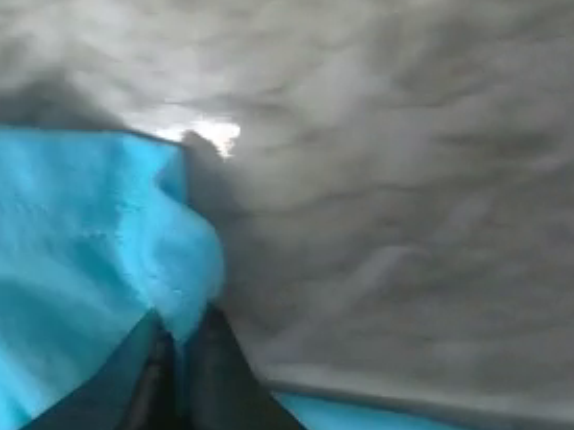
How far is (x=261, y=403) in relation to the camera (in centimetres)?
9.7

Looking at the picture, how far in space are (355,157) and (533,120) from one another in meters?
0.027

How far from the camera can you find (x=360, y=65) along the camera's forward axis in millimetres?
127

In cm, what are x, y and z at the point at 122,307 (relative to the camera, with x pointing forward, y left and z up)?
(14.2, 2.9, -1.6)

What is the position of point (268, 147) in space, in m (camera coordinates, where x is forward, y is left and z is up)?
(0.135, 0.003, 0.011)

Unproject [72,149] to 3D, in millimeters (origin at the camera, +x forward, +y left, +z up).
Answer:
(136, 36, 11)

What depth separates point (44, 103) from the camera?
138 mm

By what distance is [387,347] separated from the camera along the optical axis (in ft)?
0.484

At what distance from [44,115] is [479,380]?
89 millimetres

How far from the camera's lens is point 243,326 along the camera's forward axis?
0.150 meters

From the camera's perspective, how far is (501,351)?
14.4 cm

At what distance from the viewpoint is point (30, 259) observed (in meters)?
0.139

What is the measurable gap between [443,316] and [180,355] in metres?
0.045

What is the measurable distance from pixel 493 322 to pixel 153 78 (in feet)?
0.230

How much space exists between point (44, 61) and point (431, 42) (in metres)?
0.062

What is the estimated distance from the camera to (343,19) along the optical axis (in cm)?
12.4

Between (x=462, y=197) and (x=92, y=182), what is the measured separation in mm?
60

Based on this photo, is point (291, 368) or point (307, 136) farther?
point (291, 368)

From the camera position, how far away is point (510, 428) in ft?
0.494
